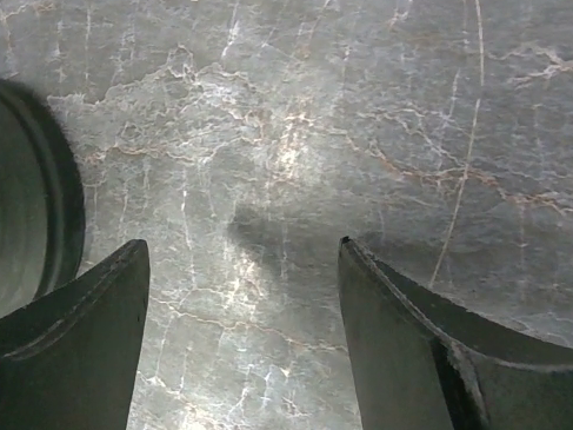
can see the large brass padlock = no
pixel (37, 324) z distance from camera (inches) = 3.2
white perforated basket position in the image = not in this picture
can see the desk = yes
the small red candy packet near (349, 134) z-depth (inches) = not in the image
